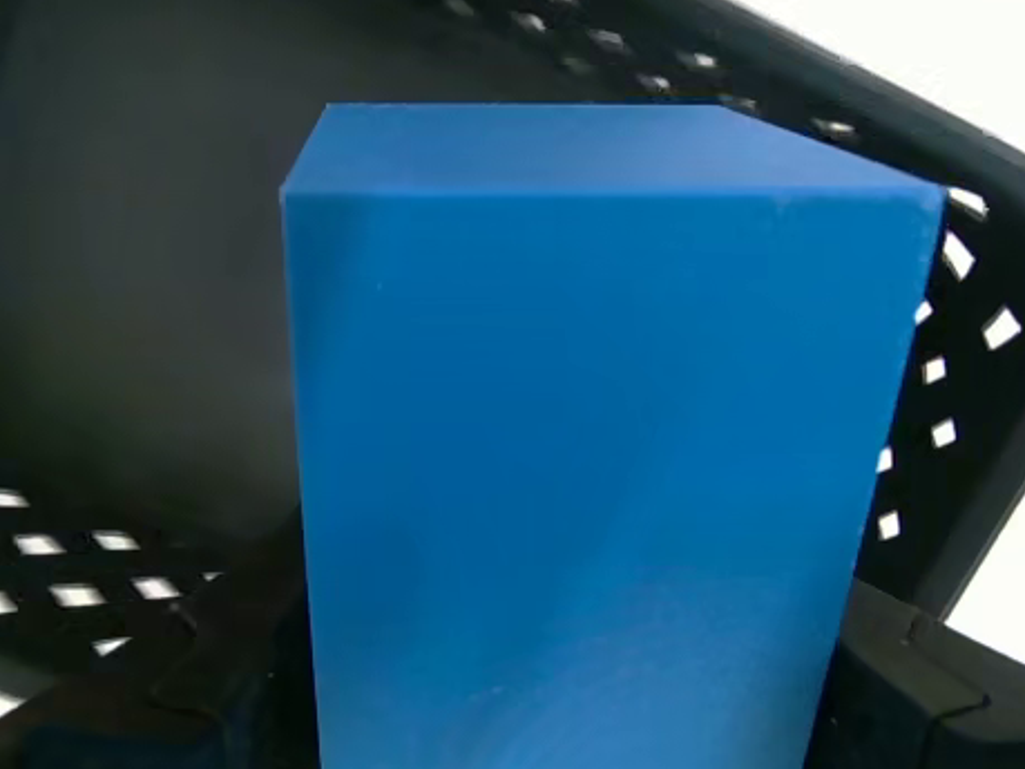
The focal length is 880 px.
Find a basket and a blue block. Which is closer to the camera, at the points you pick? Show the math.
Basket: pixel (41, 74), depth ≈ 19.1 cm
Blue block: pixel (601, 340), depth ≈ 5.8 cm
Depths: 5.8 < 19.1
Closer to the camera: blue block
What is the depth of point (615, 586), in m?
0.066
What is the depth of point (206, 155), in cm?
19.9
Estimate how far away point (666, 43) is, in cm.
15.0
